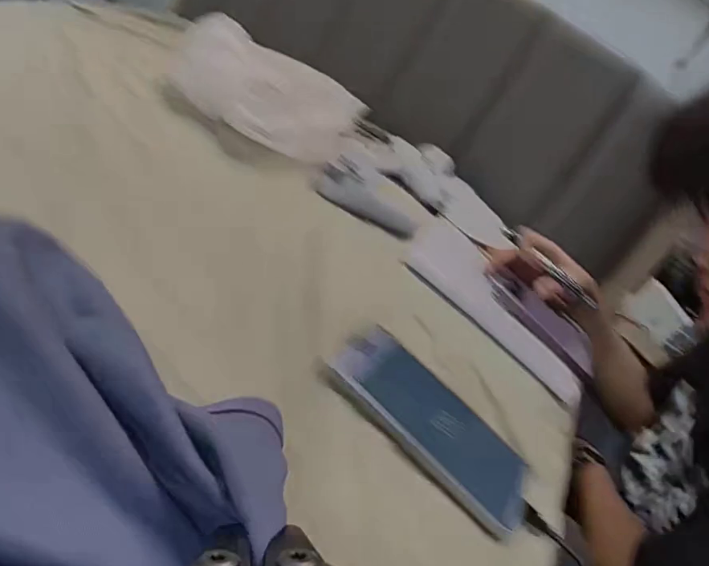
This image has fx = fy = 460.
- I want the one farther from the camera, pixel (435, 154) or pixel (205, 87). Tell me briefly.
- It would be pixel (435, 154).
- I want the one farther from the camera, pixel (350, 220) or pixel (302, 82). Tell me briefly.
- It would be pixel (302, 82).
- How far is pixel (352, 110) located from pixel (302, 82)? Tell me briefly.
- Straight line: 8.8 cm.
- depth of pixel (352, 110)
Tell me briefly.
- Estimated at 62.3 cm.
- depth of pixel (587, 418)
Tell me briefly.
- Roughly 59.1 cm.
